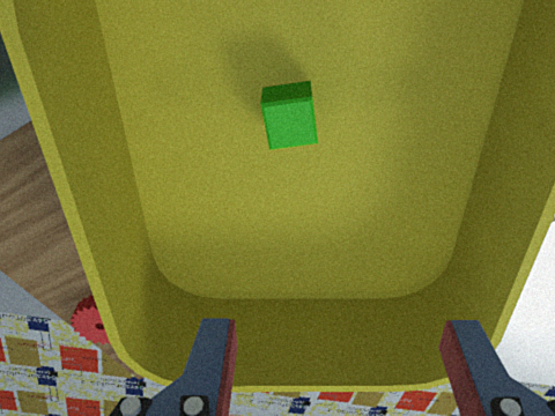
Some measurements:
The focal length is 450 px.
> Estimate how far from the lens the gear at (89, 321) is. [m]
Approximately 0.327 m.
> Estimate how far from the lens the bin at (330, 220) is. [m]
Approximately 0.282 m.
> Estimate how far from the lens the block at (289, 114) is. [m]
Approximately 0.215 m.
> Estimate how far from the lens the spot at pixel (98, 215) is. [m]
Approximately 0.216 m.
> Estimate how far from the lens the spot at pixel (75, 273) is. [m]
Approximately 0.317 m.
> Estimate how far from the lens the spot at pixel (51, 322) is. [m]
Approximately 1.298 m.
